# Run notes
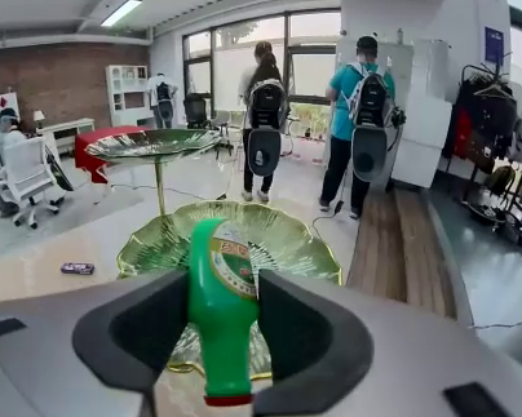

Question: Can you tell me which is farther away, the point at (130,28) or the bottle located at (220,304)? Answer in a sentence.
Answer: Of the two, the point at (130,28) and the bottle located at (220,304), the farther is the point at (130,28).

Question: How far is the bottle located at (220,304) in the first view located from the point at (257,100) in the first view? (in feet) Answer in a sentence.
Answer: Measured point to point, the bottle located at (220,304) in the first view and the point at (257,100) in the first view are 5.5 ft apart.

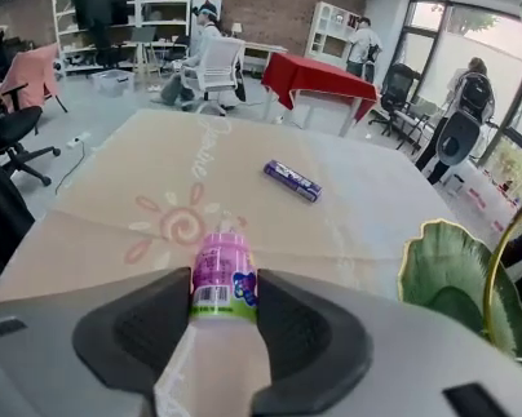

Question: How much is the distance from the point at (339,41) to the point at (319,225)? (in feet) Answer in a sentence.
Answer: Between the point at (339,41) and the point at (319,225), the distance is 17.5 ft.

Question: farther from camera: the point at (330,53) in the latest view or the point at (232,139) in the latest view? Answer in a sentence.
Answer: Of the pair the point at (330,53) in the latest view and the point at (232,139) in the latest view, the one farther out is the point at (330,53) in the latest view.

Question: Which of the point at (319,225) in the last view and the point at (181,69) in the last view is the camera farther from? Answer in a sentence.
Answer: Between the point at (319,225) in the last view and the point at (181,69) in the last view, the one lying at greater depth is the point at (181,69) in the last view.

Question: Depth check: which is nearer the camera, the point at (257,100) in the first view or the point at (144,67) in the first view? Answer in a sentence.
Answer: In the comparison between the point at (257,100) in the first view and the point at (144,67) in the first view, the closer to the camera is the point at (257,100) in the first view.

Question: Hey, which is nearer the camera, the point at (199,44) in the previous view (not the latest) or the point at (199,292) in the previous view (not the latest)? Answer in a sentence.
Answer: Of the point at (199,292) in the previous view (not the latest) and the point at (199,44) in the previous view (not the latest), the one nearer the lens is the point at (199,292) in the previous view (not the latest).

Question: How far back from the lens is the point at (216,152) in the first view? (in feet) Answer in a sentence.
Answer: The camera sees the point at (216,152) in the first view at a depth of 11.7 ft.

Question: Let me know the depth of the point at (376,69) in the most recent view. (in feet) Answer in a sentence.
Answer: The camera sees the point at (376,69) in the most recent view at a depth of 9.4 ft.

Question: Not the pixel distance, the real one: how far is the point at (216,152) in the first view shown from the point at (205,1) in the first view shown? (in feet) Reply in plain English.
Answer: Straight-line distance, the point at (216,152) in the first view shown to the point at (205,1) in the first view shown: 9.8 ft.

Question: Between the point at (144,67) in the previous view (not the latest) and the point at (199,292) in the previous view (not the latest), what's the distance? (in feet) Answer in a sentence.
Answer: The actual distance between the point at (144,67) in the previous view (not the latest) and the point at (199,292) in the previous view (not the latest) is close to 18.7 ft.

